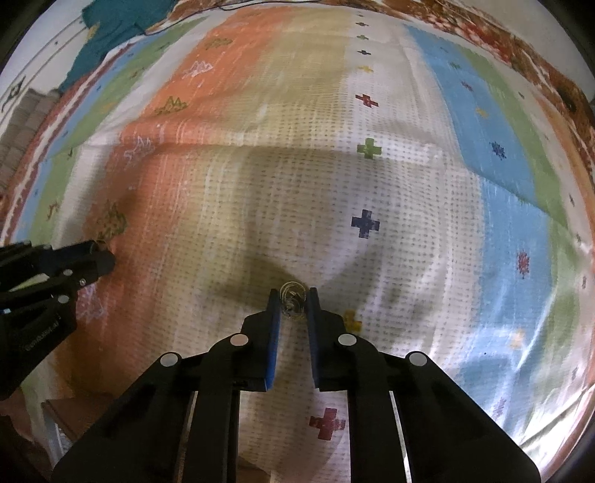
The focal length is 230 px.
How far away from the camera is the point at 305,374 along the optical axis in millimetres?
107

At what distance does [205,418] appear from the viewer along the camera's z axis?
43 mm

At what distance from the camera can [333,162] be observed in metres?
0.139

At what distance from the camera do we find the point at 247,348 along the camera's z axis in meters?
0.075

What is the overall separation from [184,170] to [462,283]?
0.201 meters

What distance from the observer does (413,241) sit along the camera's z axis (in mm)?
121

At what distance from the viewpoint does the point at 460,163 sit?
13.1 centimetres

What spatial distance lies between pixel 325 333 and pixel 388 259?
0.059 metres

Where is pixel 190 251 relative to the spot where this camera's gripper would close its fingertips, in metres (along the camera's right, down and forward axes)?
(-0.067, -0.031, 0.001)

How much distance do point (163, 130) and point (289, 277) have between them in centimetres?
17.0

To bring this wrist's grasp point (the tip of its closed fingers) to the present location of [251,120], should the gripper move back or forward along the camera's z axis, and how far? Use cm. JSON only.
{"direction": "forward", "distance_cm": 2.8}

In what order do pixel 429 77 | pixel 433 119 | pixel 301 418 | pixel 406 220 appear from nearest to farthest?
1. pixel 301 418
2. pixel 406 220
3. pixel 433 119
4. pixel 429 77

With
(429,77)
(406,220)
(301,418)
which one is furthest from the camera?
(429,77)

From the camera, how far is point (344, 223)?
12.8 centimetres

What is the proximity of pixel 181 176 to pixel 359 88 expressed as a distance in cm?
16.6

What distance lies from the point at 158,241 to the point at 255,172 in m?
0.080

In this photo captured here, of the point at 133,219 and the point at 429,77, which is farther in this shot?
the point at 429,77

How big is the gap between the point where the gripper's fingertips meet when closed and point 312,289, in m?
0.019

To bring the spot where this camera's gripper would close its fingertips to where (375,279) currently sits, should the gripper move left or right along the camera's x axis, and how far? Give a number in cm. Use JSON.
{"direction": "right", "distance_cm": 4.1}

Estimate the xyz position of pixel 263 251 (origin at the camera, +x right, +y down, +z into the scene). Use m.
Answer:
(-0.019, 0.005, 0.127)

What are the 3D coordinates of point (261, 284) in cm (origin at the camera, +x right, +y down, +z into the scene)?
(-1.9, 2.3, 12.3)

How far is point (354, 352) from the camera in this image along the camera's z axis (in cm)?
7.2

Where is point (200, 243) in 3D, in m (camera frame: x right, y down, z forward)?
(-0.059, 0.000, 0.132)

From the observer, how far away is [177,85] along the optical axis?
7.38 inches

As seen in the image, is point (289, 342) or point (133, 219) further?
point (133, 219)

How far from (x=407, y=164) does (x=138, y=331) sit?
0.213m

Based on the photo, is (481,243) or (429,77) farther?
(429,77)
